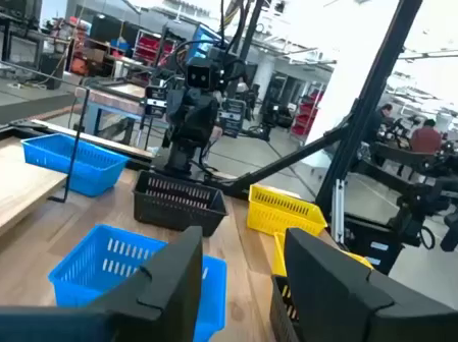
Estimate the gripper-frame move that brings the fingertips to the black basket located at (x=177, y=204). Left 0.078m, then down 0.150m, then forward 0.387m
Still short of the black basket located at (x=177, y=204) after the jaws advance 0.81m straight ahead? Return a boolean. False
